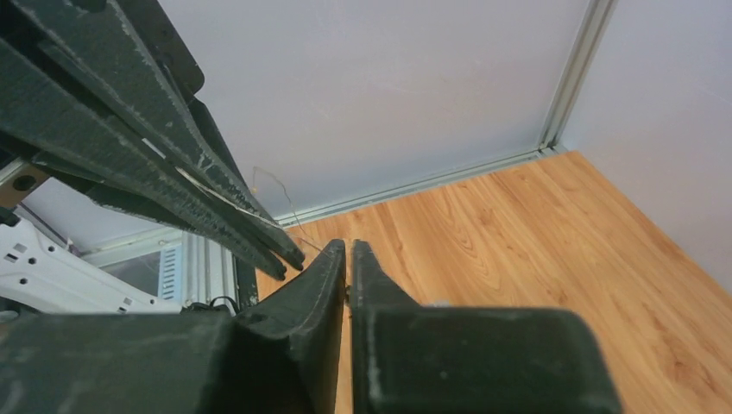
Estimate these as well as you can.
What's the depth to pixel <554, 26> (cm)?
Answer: 65.0 centimetres
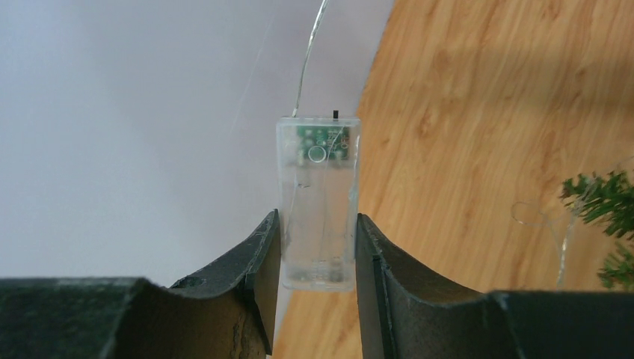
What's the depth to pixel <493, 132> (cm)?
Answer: 45.7 centimetres
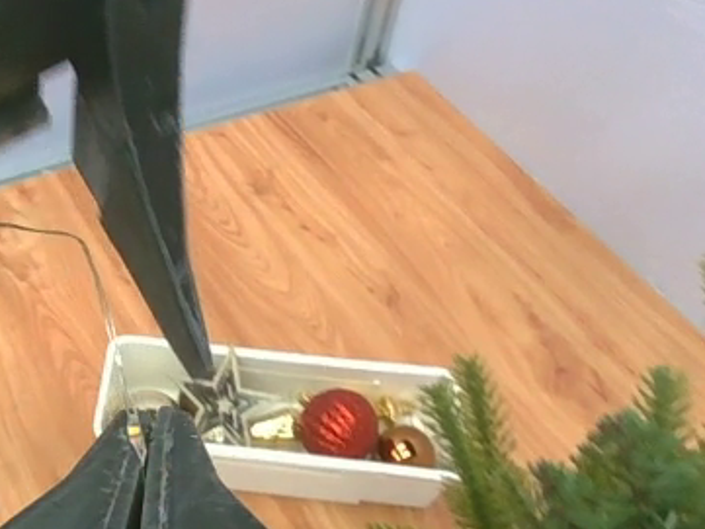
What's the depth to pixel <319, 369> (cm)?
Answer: 65.8 centimetres
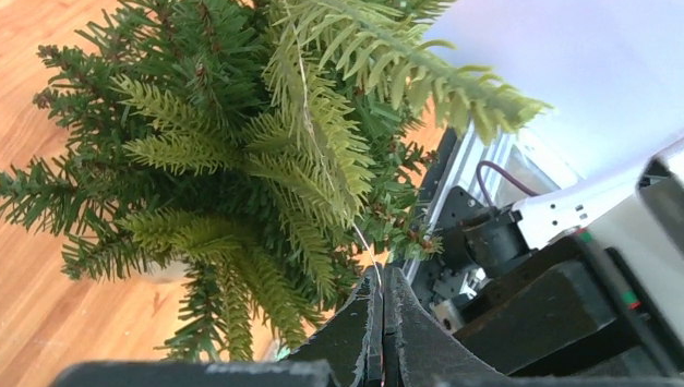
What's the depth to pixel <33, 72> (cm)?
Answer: 47.8 centimetres
